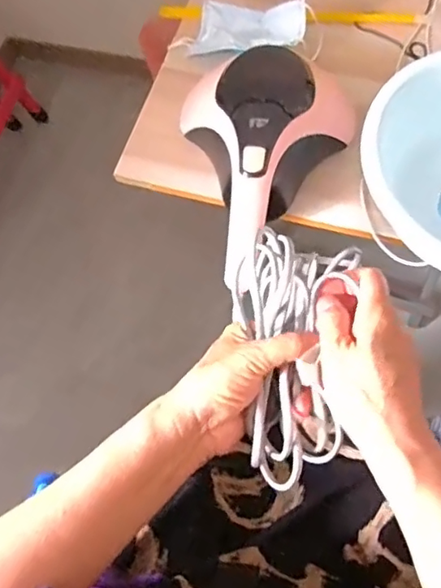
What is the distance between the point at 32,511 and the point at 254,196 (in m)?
0.350

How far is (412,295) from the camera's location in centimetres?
112.5

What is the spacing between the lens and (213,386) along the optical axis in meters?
0.385

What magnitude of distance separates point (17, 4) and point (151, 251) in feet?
2.334

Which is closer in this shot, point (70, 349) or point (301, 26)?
point (301, 26)

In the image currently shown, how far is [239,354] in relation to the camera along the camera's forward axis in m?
0.389

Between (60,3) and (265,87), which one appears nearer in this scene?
(265,87)

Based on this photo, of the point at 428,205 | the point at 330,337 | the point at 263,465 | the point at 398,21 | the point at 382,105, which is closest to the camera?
the point at 330,337

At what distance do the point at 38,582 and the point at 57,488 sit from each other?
0.053 meters

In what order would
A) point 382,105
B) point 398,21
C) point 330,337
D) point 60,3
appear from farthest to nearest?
point 60,3 → point 398,21 → point 382,105 → point 330,337

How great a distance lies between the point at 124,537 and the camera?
1.197 feet

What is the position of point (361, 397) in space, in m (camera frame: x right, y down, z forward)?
(0.085, 0.063, 0.335)

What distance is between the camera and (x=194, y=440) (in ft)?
1.262

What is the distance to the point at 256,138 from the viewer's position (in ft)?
1.878

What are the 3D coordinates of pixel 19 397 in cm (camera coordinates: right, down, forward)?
(-43.9, 22.5, 124.4)

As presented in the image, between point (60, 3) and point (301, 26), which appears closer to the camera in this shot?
point (301, 26)

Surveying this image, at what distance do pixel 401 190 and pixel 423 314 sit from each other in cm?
57.6

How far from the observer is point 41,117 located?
1442 millimetres

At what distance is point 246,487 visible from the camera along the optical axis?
61.3 centimetres

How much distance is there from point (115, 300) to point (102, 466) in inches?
36.77

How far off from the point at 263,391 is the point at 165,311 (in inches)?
34.21

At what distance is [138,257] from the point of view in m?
1.291

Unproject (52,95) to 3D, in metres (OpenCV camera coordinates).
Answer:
(-0.433, -0.514, 1.422)
